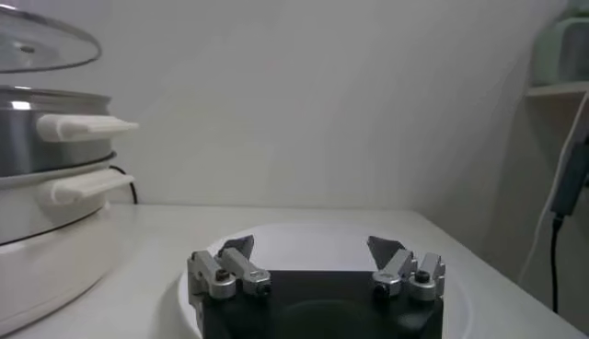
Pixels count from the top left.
<question>Does the camera see the point at (164, 219) from a shorter distance than the point at (66, 216)? Answer yes or no.</question>
<answer>no</answer>
<question>What depth does the camera see the point at (550, 28) at? Roughly is fine. Spell it out.</question>
<answer>twenty-six inches</answer>
<question>which one closer to camera, the point at (283, 89) or the point at (66, 239)?</question>
<answer>the point at (66, 239)</answer>
